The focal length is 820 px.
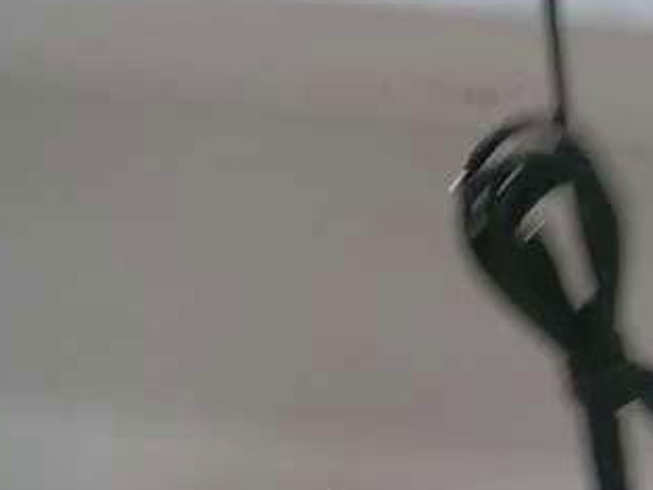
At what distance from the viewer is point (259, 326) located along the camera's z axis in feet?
1.626

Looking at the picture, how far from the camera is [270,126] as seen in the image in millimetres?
491

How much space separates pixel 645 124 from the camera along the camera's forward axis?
0.381 metres

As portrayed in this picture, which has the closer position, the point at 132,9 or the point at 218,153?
the point at 132,9

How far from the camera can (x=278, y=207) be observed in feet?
1.618

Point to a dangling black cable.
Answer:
[612,361]

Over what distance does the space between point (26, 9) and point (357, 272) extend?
0.753 feet

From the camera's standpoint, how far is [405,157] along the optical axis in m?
0.479

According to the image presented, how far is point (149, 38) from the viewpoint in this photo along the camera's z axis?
1.107ft

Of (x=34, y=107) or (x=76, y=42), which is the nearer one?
(x=76, y=42)

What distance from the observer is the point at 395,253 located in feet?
1.579

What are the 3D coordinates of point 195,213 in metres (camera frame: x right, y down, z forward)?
(-0.076, -0.017, 0.503)

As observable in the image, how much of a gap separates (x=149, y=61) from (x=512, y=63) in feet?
0.552

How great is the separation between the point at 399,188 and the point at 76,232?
7.71 inches

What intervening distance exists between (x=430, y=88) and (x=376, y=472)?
23.8 centimetres

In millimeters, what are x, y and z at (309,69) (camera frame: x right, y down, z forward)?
(-6, -72, 353)

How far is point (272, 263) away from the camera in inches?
19.46

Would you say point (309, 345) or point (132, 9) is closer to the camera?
point (132, 9)
